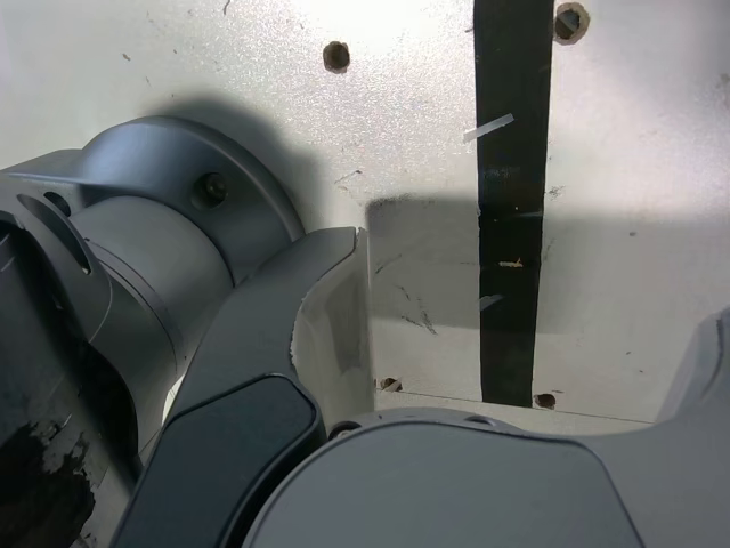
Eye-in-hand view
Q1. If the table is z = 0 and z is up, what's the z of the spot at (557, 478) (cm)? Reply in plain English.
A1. It's 10.7cm up.

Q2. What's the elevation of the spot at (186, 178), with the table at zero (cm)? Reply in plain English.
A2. It's 1.6cm up.

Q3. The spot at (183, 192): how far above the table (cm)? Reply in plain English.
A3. It's 1.9cm up.

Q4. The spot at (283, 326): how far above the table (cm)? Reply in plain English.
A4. It's 8.7cm up.

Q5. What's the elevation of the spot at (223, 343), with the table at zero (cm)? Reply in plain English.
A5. It's 9.3cm up.

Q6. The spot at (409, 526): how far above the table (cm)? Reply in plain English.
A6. Its height is 11.7cm.

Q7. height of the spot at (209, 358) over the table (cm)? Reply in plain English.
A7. It's 9.6cm up.

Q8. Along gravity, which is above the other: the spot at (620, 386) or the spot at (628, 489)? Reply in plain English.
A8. It's the spot at (628, 489).

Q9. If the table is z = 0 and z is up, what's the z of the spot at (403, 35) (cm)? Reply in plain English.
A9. It's 0.0cm up.

